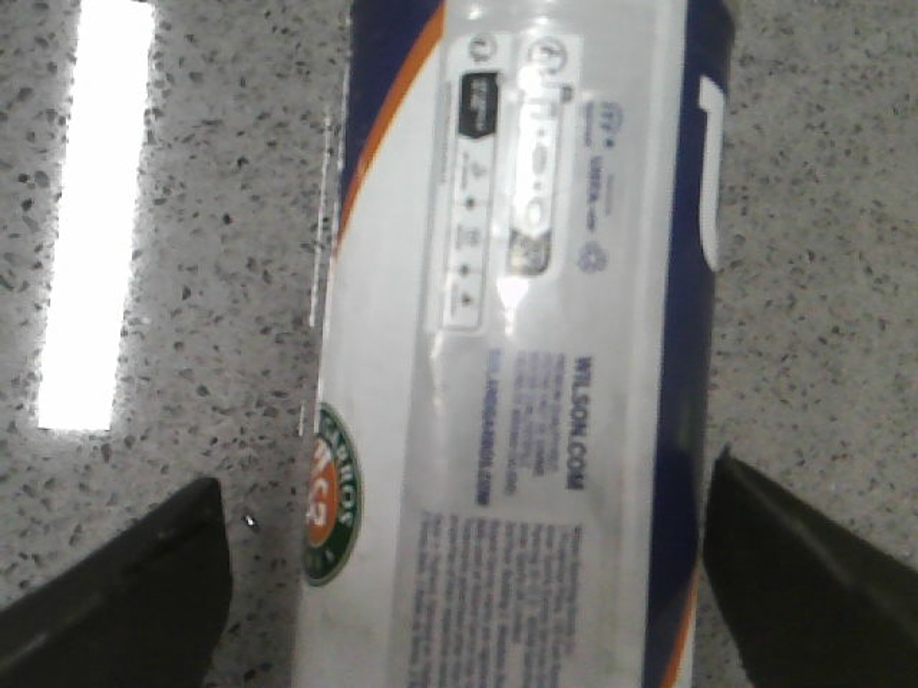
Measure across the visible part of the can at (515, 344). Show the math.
Real size ≈ 5.3 cm
Edges: (324, 331), (707, 357)
Size in pixels = sqrt((707 - 324)^2 + (357 - 331)^2) = 384 px
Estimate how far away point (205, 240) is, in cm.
14.7
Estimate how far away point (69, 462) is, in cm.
14.0
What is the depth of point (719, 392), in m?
0.18
